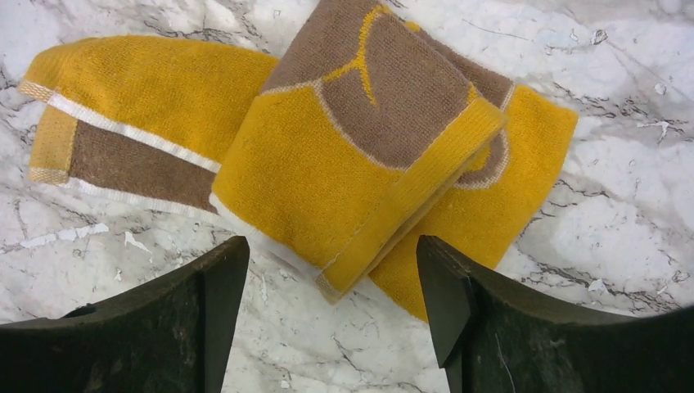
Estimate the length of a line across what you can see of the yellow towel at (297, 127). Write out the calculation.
True span ≈ 23.4 cm
Edges: (83, 40), (526, 221)
Span in the image = √((526 − 83)² + (221 − 40)²) = 479 px
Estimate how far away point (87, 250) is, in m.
0.22
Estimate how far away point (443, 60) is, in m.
0.15
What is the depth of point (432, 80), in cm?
14.9
